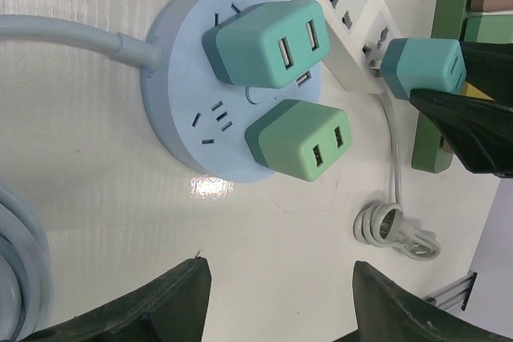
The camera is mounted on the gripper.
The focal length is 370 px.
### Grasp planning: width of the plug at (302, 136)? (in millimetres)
56 millimetres.

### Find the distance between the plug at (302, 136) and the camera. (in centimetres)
18 centimetres.

